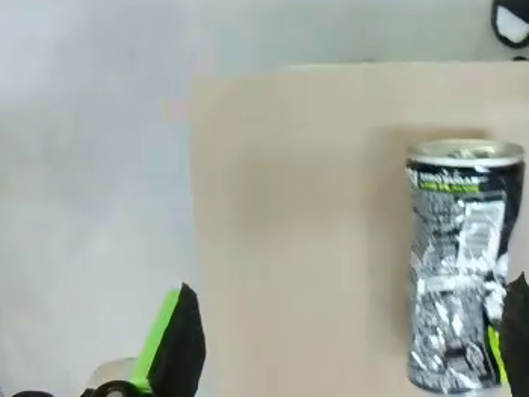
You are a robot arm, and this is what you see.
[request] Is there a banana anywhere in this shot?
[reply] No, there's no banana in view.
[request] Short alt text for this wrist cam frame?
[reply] Crumpled drink can near gripper fingers
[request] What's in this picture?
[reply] A dented black and silver can with green accents is on a flat tan surface beside a pale grey area, with black and green gripper fingers at the edges.
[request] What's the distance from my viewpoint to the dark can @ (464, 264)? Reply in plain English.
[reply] From the viewpoint of this photo, the dark can @ (464, 264) is 218 mm away.
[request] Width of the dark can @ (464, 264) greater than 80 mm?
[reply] No.
